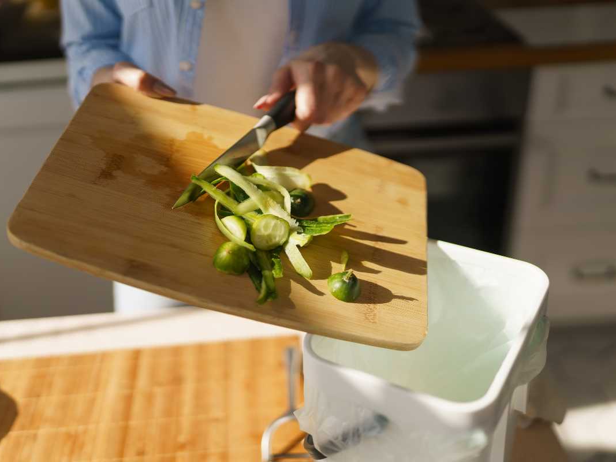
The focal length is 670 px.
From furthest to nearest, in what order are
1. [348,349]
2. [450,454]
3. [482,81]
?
1. [482,81]
2. [348,349]
3. [450,454]

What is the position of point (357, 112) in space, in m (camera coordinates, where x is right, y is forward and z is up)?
(0.11, 1.53, 0.27)

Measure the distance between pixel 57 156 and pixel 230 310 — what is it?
31 centimetres

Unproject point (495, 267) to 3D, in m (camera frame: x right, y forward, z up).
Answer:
(0.19, 0.68, -0.04)

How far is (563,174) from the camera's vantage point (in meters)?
2.03

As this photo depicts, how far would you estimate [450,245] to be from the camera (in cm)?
73

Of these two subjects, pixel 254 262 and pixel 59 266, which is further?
pixel 59 266

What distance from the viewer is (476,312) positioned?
72 cm

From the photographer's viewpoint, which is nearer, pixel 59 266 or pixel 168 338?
pixel 168 338

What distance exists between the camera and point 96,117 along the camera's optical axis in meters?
0.91

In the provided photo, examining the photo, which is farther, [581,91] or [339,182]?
[581,91]

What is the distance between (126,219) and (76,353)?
0.90 ft

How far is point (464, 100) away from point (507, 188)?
366mm

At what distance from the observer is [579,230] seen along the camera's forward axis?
85.3 inches

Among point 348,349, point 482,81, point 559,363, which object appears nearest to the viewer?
point 348,349

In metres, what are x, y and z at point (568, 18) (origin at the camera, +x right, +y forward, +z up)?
(0.75, 1.96, 0.61)

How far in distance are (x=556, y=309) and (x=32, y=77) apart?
1.83 meters

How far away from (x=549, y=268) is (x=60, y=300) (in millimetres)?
1622

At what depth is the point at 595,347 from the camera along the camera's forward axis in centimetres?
244

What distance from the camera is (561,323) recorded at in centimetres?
242

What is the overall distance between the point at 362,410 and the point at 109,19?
936 mm

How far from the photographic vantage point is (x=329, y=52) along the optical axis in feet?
3.66

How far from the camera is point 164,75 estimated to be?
122 cm
